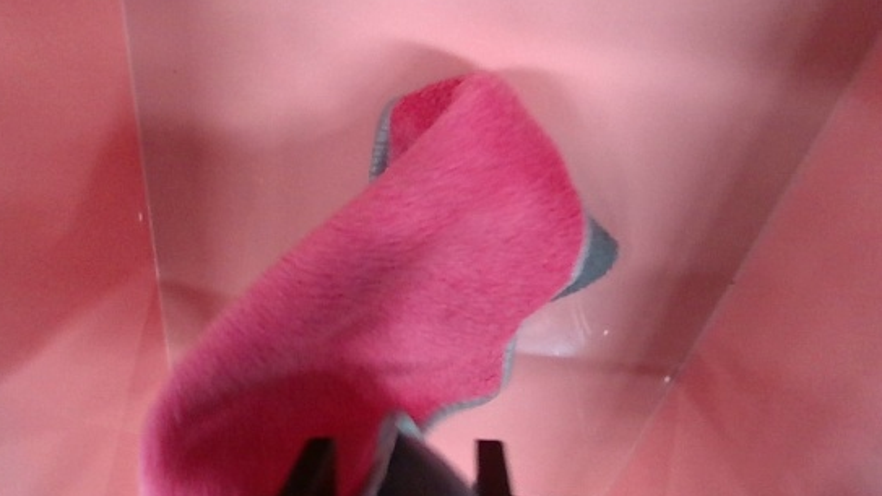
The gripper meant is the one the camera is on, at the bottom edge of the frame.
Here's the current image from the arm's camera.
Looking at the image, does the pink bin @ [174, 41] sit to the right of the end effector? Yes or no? no
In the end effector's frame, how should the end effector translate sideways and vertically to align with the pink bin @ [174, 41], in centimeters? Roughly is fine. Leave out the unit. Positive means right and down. (-7, -12)
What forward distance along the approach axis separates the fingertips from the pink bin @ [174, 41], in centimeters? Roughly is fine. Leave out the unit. 4
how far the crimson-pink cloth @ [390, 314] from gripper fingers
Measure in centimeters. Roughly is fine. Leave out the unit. 4
